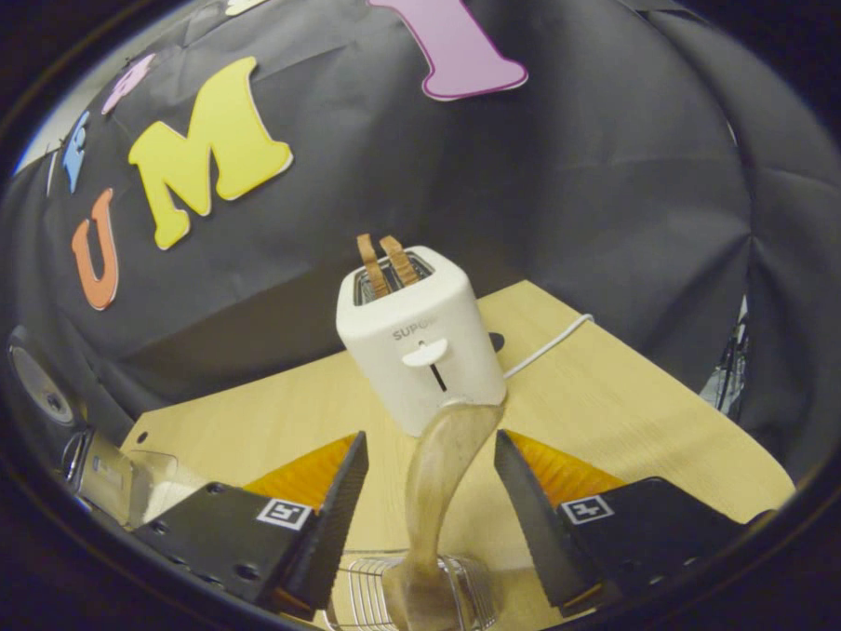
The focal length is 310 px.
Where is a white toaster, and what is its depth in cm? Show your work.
Pixel: (414, 331)
Edges: (358, 364), (479, 315)
Apparent size = √((479 - 358)² + (364 - 315)²) = 131 px
Physical size ≈ 10.6 cm
Depth = focal length × physical size / apparent size = 310 × 10.6 / 131 = 25.1 cm
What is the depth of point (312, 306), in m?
0.48
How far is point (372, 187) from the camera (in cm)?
38.0
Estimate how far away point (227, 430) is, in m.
0.41
